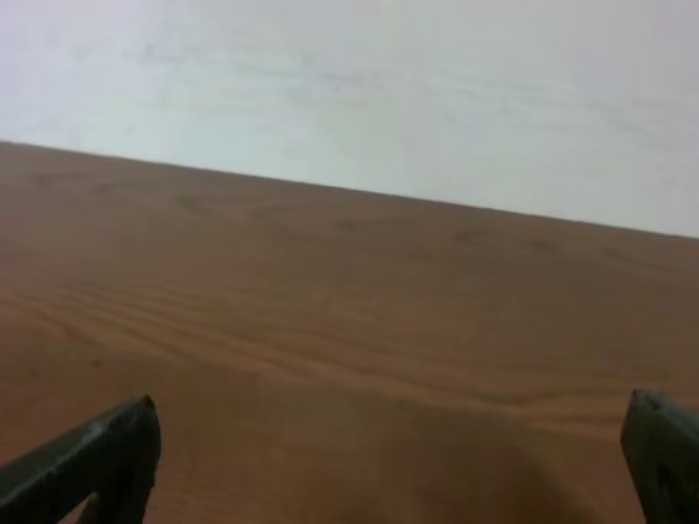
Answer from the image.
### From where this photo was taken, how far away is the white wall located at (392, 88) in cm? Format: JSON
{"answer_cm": 53.6}

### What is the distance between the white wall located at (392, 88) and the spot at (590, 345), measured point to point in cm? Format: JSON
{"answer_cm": 34.6}

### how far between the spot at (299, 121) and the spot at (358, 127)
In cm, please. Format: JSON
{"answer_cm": 7.5}

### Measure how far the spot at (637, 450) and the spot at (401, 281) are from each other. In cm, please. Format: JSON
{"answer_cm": 35.6}

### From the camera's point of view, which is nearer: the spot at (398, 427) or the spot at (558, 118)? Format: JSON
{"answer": "spot at (398, 427)"}

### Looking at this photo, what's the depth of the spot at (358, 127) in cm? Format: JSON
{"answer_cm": 56.6}

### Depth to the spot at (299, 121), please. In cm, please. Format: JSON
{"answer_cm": 58.3}

